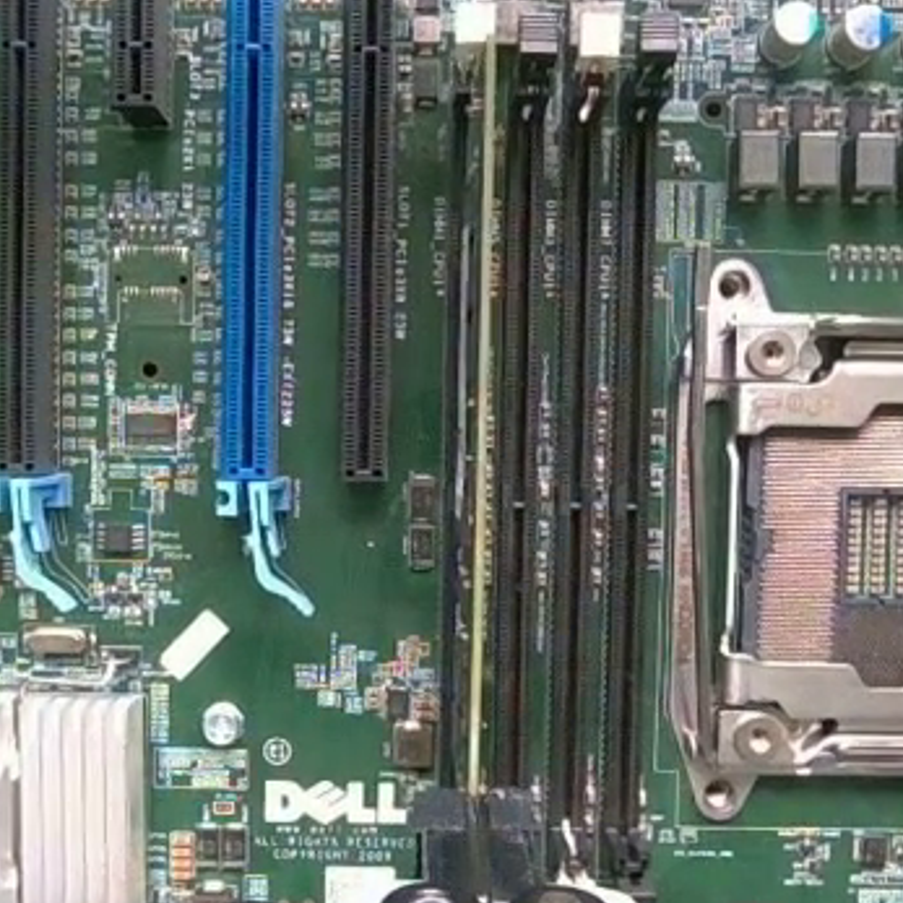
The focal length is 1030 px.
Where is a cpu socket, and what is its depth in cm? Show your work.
Location: (880, 526)
Edges: (879, 773), (883, 317)
Span in the image = √((883 - 879)² + (773 - 317)²) = 456 px
Actual span ≈ 8.3 cm
Distance from the camera = focal length × actual span / span in the image = 1030 × 8.3 / 456 = 18.7 cm
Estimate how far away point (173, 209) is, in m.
0.188
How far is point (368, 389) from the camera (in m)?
0.186
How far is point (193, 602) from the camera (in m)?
0.191
